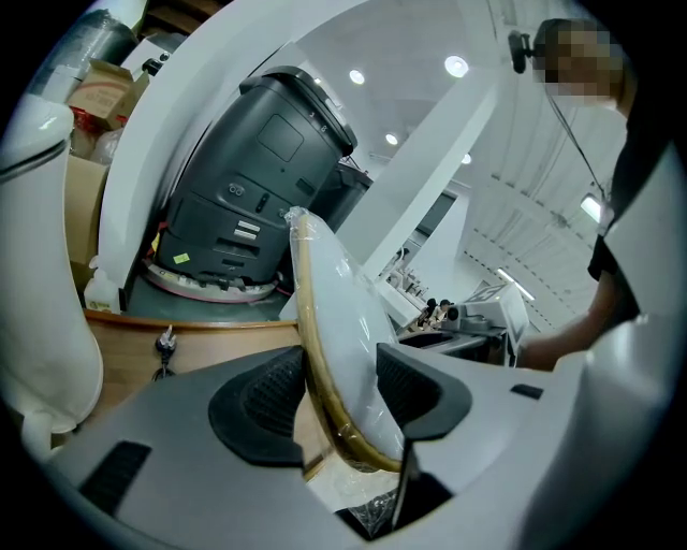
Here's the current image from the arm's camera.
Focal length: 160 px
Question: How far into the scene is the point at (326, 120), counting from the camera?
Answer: 51.7 centimeters.

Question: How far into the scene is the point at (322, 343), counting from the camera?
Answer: 9.1 centimeters.

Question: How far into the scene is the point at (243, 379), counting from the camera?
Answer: 5.2 centimeters.

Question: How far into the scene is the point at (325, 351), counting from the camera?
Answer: 8.9 centimeters.

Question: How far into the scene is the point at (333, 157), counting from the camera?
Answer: 67.8 centimeters.

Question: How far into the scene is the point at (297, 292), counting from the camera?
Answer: 10.1 centimeters.

